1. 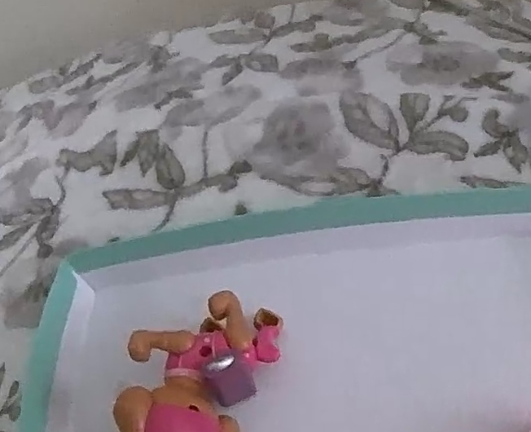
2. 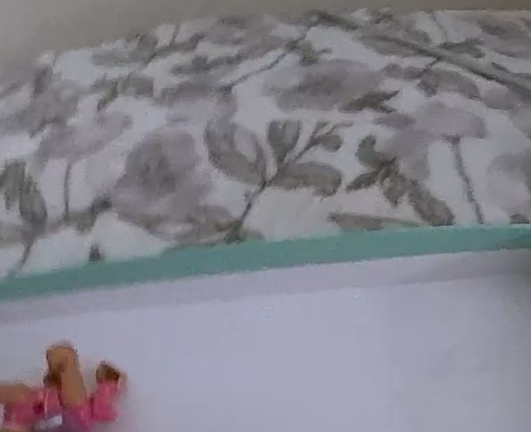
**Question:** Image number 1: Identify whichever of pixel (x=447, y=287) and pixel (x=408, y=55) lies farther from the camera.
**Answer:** pixel (x=408, y=55)

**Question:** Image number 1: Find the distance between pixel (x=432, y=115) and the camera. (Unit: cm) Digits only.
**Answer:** 28.2

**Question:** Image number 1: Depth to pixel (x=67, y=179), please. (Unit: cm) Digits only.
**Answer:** 33.6

